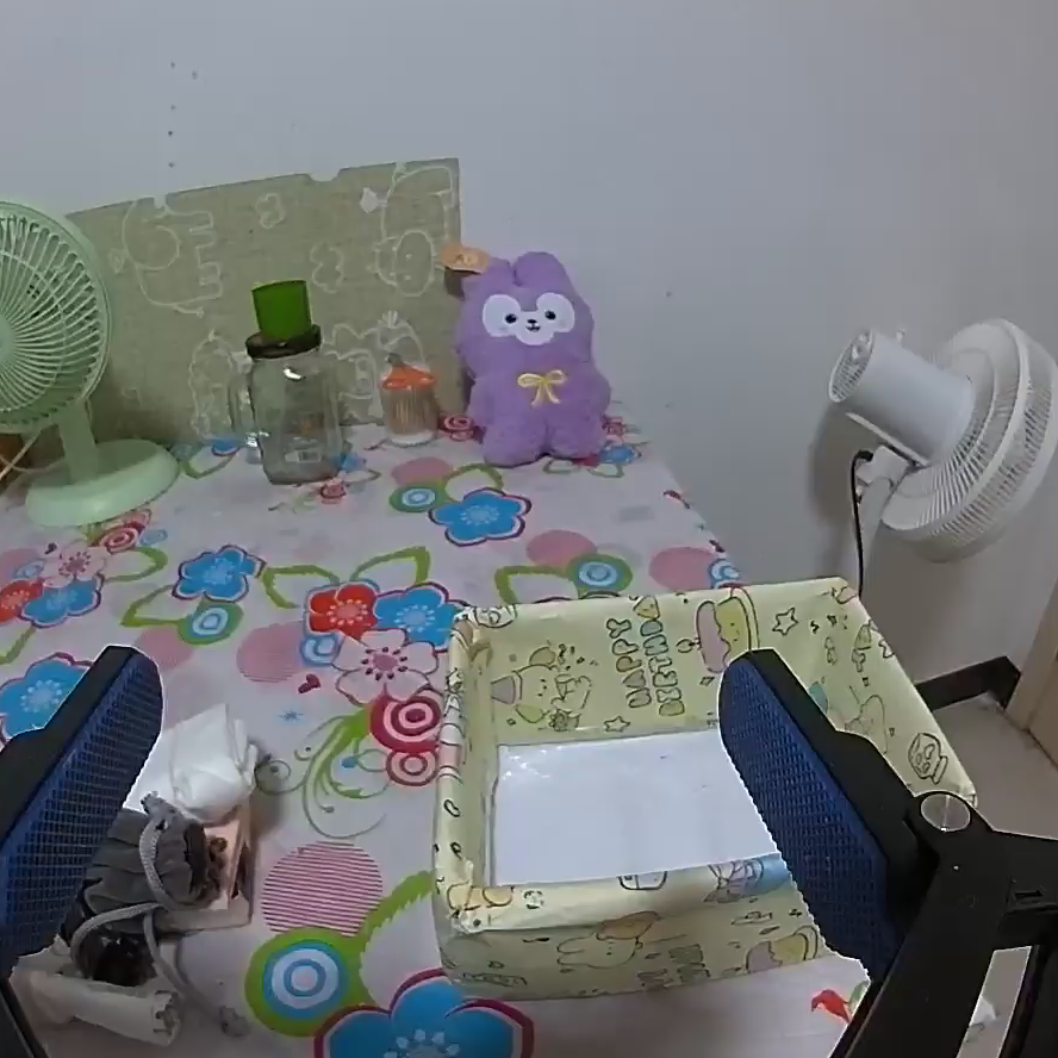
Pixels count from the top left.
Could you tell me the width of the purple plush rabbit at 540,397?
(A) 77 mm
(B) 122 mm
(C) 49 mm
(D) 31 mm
B
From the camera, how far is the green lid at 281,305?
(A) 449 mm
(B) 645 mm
B
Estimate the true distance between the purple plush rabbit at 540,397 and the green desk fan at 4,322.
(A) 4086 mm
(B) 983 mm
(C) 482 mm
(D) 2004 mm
C
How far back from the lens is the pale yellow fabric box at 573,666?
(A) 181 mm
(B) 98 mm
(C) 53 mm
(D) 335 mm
D
